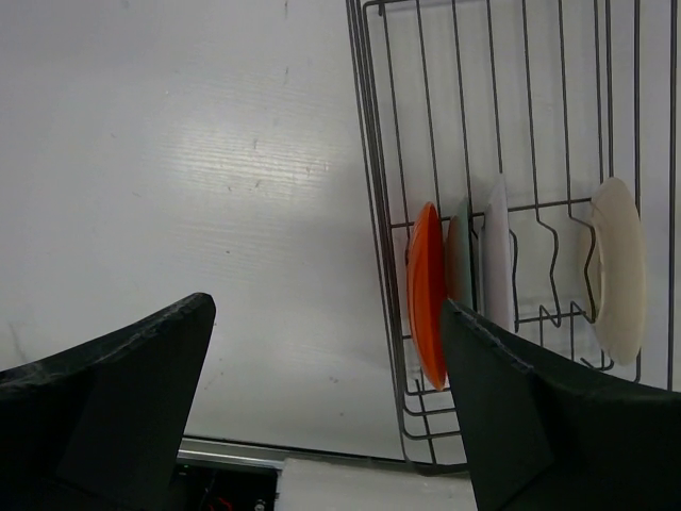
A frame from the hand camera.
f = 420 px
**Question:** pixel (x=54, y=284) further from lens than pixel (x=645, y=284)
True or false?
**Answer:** true

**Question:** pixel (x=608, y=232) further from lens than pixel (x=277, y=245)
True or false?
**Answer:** false

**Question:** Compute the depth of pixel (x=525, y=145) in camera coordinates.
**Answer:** 0.389 m

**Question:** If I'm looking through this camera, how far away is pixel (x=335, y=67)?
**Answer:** 0.379 m

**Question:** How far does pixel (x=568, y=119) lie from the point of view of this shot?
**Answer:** 0.385 m

